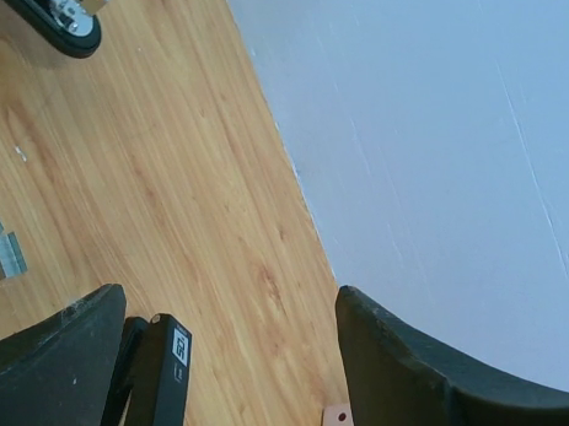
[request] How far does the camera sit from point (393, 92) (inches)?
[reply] 20.5 inches
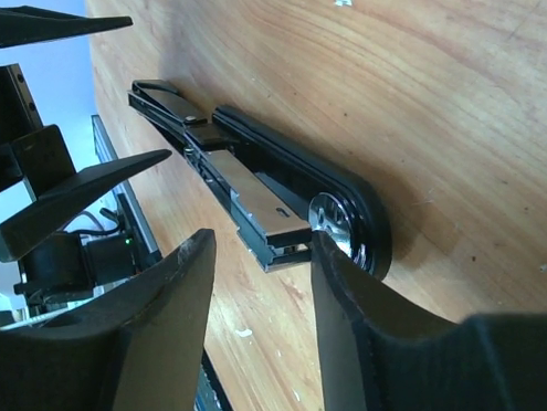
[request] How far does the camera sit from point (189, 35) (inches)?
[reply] 11.4 inches
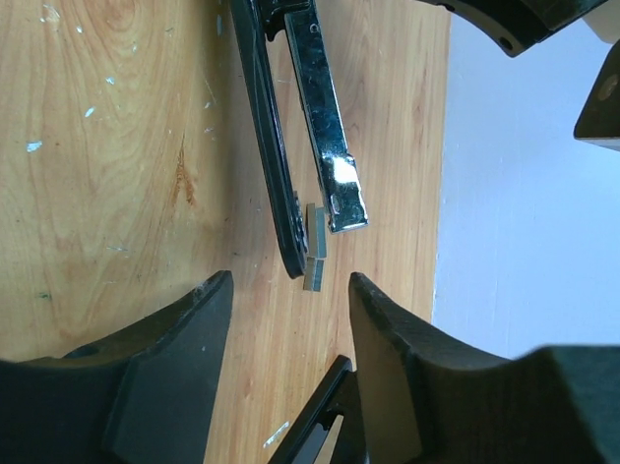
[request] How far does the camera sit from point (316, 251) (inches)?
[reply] 9.6 inches
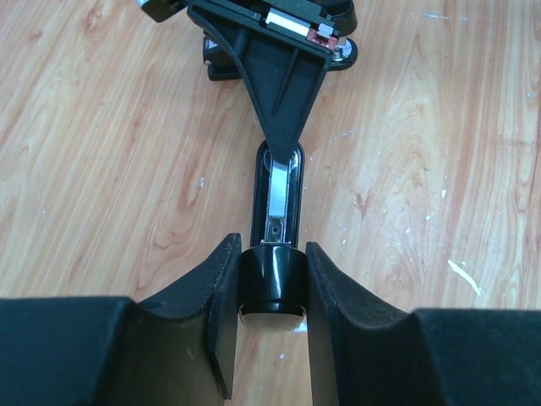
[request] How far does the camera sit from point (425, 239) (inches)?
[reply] 10.9 inches
